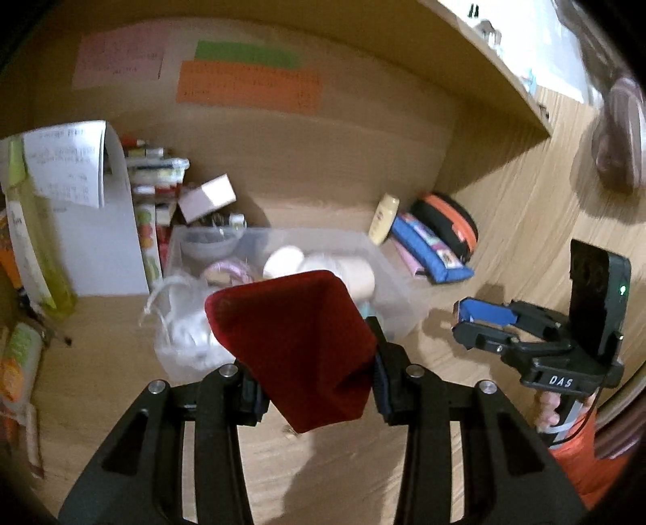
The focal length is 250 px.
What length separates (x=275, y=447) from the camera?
0.17 m

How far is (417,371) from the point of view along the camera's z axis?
7.8 centimetres

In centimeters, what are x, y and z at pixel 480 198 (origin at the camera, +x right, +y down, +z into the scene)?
(30.8, -12.5, 40.7)

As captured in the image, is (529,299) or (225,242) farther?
(529,299)

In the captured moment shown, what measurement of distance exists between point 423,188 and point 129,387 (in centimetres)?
60.3

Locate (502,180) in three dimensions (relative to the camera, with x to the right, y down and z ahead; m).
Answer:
(0.333, -0.151, 0.356)

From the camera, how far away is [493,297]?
1.297 ft

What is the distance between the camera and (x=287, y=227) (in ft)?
1.43

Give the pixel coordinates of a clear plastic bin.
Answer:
[397,290]

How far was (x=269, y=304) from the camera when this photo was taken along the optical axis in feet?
0.24

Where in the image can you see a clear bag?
[181, 339]

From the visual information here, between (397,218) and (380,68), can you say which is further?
(397,218)

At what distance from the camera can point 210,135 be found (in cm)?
28.8

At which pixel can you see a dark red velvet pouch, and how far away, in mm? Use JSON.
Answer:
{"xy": [290, 343], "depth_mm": 76}

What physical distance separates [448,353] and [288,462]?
0.25m

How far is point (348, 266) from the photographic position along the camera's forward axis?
24.7 cm

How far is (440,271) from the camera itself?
1.234ft

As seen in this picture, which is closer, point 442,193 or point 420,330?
point 420,330

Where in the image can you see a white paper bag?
(101, 241)

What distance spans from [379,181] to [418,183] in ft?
0.35

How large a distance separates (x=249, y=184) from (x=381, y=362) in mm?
344
